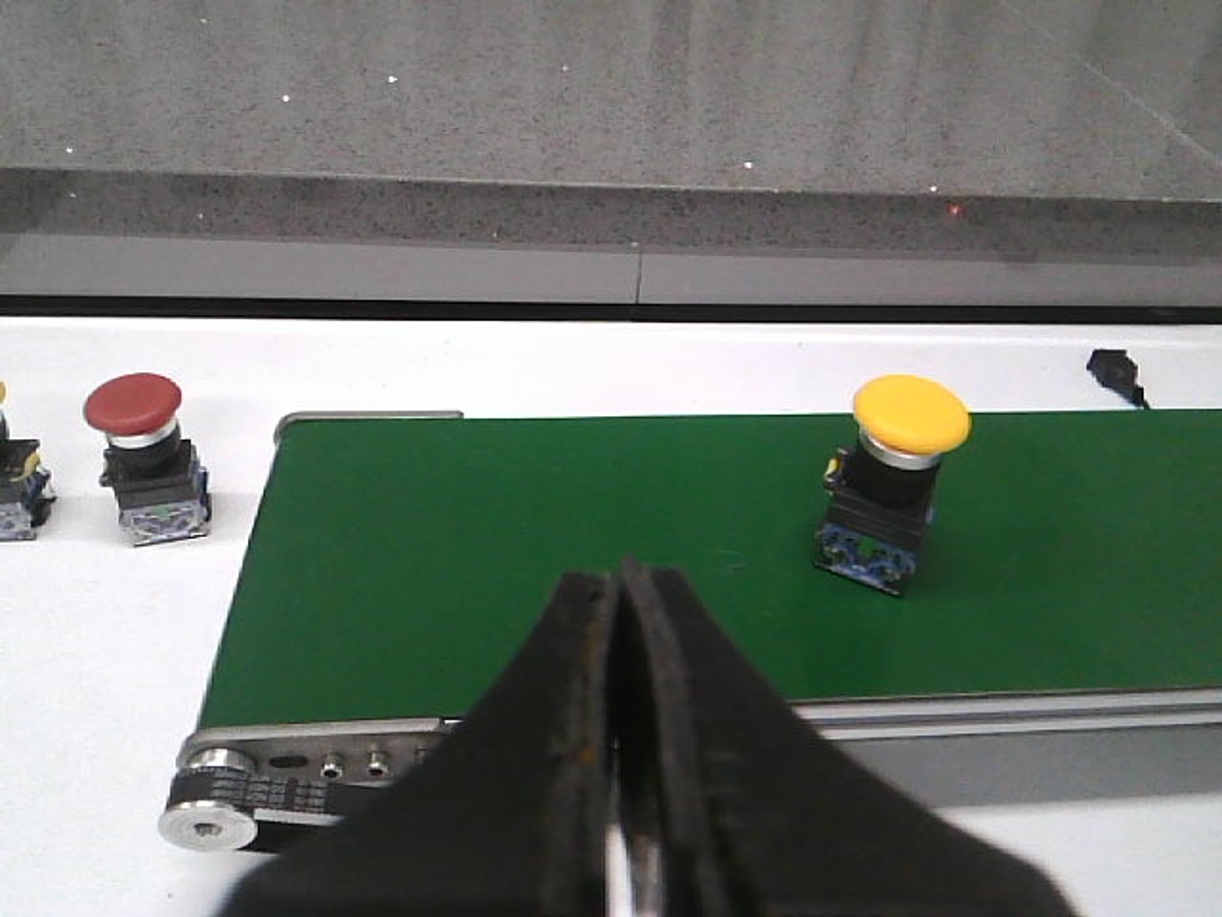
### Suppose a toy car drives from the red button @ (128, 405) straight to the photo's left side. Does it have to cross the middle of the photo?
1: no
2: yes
1

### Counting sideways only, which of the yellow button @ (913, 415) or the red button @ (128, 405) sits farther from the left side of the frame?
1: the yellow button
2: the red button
1

